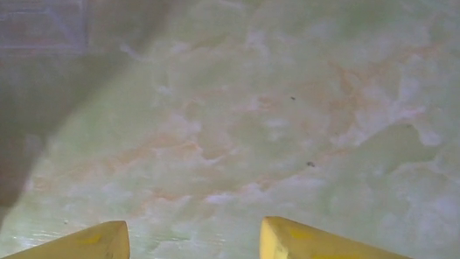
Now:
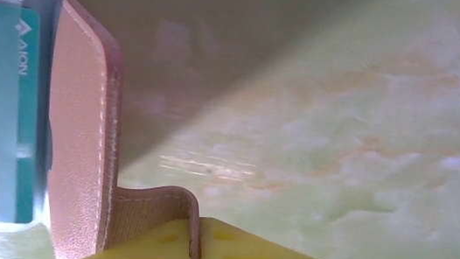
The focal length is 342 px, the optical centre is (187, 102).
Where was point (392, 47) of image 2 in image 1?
[151, 132]
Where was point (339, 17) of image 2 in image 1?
[117, 120]
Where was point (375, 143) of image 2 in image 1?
[160, 191]
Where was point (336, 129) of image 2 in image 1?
[134, 185]
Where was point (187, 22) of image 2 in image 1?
[38, 133]
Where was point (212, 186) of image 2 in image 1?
[69, 234]
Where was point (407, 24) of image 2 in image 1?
[155, 118]
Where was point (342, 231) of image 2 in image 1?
[160, 258]
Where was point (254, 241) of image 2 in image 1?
on the gripper
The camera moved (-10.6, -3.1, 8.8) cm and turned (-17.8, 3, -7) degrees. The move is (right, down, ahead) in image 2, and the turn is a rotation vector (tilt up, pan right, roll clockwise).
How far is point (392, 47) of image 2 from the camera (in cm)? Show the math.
In image 1: (151, 132)
Lens distortion: small
Corrected for the turn = (151, 132) rotated by (17.8, -3, 7) degrees = (135, 18)
Parallax in x = 135 - 392 = -257 px
Pixels from centre = 135 - 187 = -52 px
Depth = (focal length × move right - pixels from centre × move ahead) / parallax = (342 × (-10.6) - (-52) × 8.8) / (-257) = (-3625.2 - (-457.6)) / (-257) = -3167.6 / (-257) = 12.3 cm
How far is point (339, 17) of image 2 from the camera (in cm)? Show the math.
In image 1: (117, 120)
Lens distortion: small
Corrected for the turn = (117, 120) rotated by (17.8, -3, 7) degrees = (100, 1)
Parallax in x = 100 - 339 = -239 px
Pixels from centre = 100 - 187 = -87 px
Depth = (focal length × move right - pixels from centre × move ahead) / parallax = (342 × (-10.6) - (-87) × 8.8) / (-239) = (-3625.2 - (-765.6)) / (-239) = -2859.6 / (-239) = 12.0 cm
